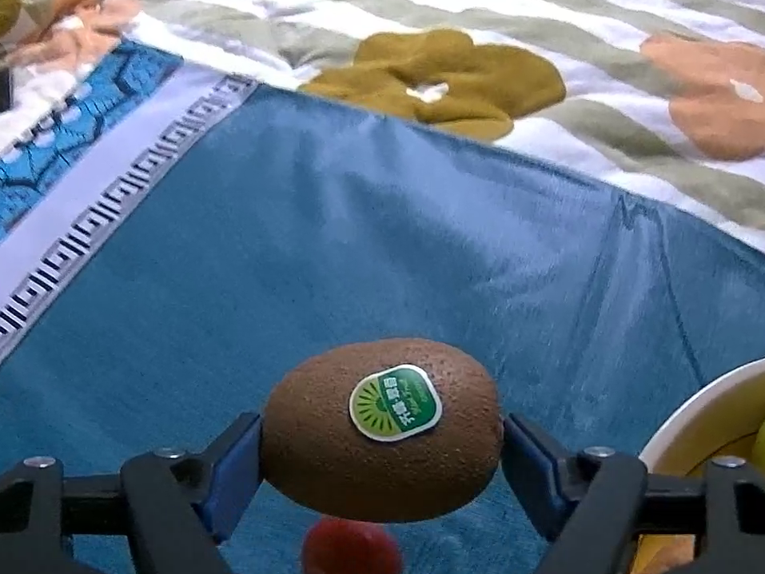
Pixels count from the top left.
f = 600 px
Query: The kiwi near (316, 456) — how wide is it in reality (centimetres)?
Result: Approximately 5.3 centimetres.
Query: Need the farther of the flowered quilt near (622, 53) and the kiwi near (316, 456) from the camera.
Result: The flowered quilt.
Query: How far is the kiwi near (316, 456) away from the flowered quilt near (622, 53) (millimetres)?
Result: Approximately 713 millimetres.
